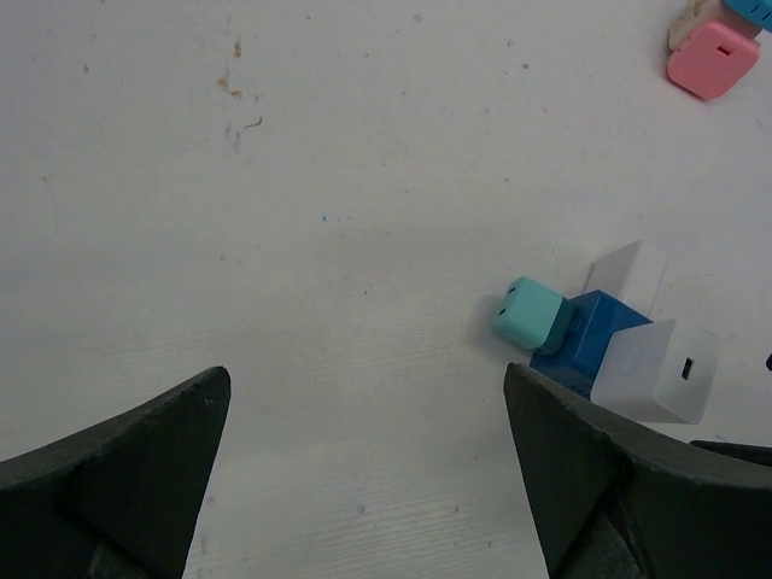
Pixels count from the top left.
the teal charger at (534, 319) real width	0.046 m
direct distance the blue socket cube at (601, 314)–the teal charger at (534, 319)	0.042 m
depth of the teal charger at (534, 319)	0.318 m
